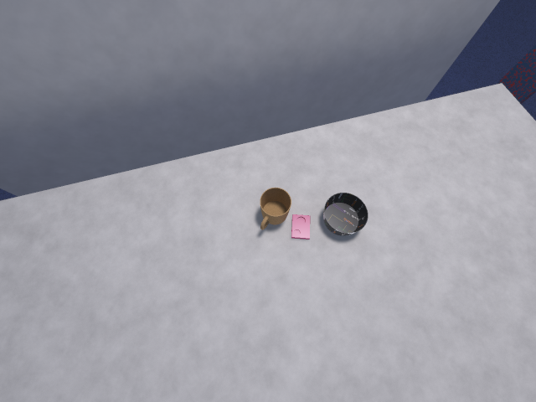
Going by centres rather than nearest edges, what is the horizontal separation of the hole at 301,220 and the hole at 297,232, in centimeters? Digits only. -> 3.7
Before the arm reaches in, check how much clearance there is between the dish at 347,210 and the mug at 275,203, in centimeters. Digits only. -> 9.3
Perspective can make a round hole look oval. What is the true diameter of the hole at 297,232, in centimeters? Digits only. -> 1.8
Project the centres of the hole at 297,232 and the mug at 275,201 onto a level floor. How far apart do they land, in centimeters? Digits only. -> 8.8
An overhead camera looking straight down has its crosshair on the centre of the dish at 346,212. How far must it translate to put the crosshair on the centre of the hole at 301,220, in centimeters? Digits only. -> 11.8
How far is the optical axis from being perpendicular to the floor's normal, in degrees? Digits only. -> 67
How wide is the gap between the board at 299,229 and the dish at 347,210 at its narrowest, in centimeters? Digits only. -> 3.7
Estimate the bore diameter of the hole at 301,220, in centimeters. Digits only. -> 2.5
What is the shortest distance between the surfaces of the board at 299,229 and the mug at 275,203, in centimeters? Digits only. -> 1.3
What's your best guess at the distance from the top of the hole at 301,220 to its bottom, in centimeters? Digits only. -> 0.6
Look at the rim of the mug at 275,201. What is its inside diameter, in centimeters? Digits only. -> 8.0
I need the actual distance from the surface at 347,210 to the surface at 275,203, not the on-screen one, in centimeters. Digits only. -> 21.3
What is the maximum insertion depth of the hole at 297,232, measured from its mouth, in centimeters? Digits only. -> 0.3
